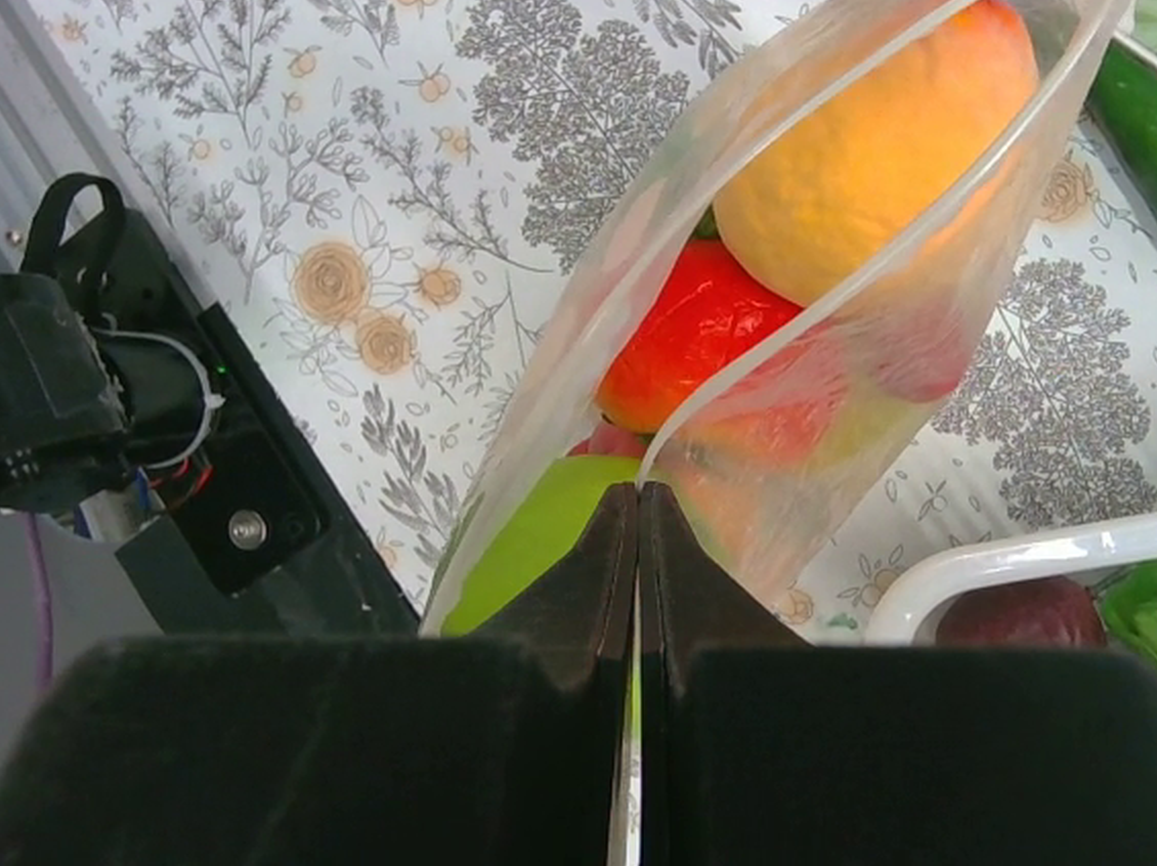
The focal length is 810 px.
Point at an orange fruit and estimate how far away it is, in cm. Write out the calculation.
Position in the image: (840, 185)
Edges: (742, 265), (1026, 31)
Apparent size = √((1026 − 742)² + (265 − 31)²) = 368 px
Actual size ≈ 7.9 cm
Depth = focal length × actual size ÷ apparent size = 810 × 7.9 ÷ 368 = 17.4 cm
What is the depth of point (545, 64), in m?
0.369
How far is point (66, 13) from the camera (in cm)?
40.5
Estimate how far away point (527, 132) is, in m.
0.371
